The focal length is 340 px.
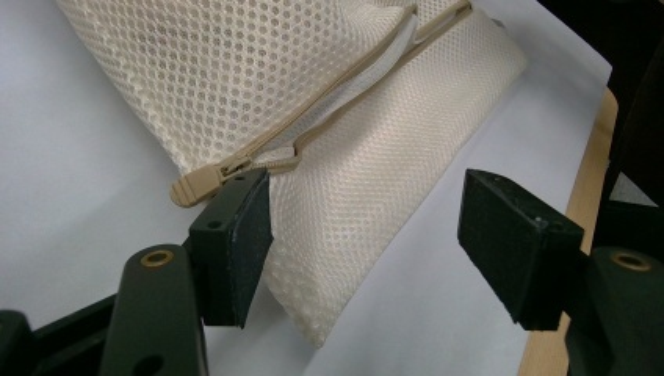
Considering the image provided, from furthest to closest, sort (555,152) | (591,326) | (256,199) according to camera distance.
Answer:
(555,152) → (256,199) → (591,326)

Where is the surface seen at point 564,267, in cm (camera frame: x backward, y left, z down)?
(-6.9, -4.8, 1.6)

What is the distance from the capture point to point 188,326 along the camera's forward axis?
0.054 m

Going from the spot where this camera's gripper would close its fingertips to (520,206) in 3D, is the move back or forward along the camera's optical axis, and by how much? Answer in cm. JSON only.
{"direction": "back", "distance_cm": 3.5}

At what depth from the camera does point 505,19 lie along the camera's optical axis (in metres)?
0.306

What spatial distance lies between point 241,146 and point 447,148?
0.443 ft

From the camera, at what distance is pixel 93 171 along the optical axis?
0.141 m

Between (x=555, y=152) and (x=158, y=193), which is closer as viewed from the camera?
(x=158, y=193)

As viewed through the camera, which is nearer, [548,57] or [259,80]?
[259,80]

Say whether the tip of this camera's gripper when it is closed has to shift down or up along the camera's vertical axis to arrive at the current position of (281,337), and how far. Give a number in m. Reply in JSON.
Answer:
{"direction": "down", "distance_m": 0.056}

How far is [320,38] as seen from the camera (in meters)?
0.134

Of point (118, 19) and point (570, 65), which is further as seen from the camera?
point (570, 65)

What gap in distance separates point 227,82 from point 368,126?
94 millimetres

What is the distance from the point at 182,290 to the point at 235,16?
0.089 metres

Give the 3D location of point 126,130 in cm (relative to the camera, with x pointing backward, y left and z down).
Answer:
(-15.1, 9.1, -2.5)

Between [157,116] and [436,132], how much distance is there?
0.510 feet

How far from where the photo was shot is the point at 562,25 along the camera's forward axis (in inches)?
13.51

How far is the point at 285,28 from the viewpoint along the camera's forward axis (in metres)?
0.121

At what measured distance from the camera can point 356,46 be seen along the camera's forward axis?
159 mm

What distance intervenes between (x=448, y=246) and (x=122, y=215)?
6.33 inches

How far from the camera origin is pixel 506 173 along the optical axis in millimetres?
228

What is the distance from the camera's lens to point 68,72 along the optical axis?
151mm

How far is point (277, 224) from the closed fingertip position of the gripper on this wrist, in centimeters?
3.7

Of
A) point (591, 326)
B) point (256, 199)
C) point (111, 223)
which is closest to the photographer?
point (591, 326)

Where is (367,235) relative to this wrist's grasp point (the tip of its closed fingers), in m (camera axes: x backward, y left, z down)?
(-0.052, -0.007, 0.017)

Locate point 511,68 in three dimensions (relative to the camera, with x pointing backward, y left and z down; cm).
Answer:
(-26.6, -14.3, -9.4)

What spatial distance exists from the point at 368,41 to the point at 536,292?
0.139 metres
